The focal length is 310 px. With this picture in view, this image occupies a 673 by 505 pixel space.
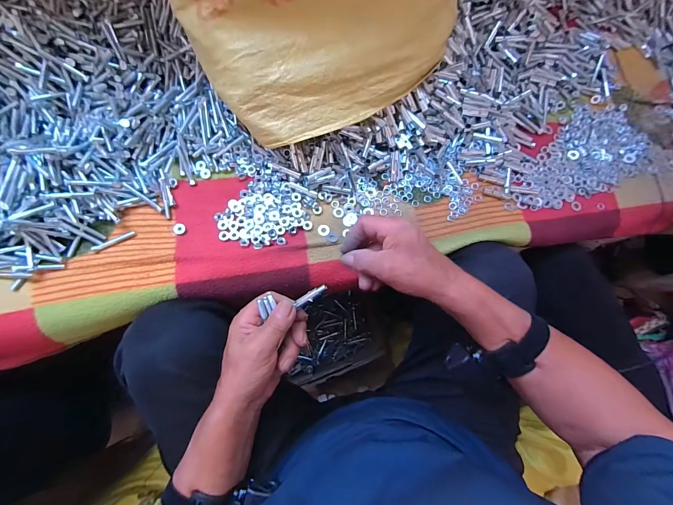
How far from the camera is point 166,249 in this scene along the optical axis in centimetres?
43.1

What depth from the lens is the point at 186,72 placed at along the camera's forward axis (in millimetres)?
461

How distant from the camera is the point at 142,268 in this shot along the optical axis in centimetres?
41.7

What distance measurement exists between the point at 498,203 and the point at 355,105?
0.275 metres

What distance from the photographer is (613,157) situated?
0.521 m

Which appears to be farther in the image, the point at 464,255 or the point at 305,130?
the point at 464,255

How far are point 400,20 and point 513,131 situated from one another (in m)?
0.254

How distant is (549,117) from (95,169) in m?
0.715

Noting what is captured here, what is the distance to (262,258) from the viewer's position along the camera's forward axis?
0.432 metres

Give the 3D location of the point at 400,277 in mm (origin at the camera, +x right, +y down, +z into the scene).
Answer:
(70, 26, 334)

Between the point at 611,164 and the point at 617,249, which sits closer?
the point at 611,164

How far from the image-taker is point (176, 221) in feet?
1.467

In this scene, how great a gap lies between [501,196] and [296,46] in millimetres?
366

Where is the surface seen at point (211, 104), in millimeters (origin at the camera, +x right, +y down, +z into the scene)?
(-180, -215, 447)

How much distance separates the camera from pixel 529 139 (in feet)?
1.683

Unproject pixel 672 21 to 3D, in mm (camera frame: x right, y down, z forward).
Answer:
(642, -442, 587)

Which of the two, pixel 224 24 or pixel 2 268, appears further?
pixel 2 268

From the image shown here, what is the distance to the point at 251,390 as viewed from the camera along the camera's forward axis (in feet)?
1.068

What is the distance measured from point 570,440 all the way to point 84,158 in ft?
2.216

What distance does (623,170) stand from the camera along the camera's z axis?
20.66 inches

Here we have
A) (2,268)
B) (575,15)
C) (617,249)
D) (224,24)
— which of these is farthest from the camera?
(617,249)

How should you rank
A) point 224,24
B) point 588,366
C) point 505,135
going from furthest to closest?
point 505,135, point 224,24, point 588,366

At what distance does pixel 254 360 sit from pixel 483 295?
24.9 centimetres
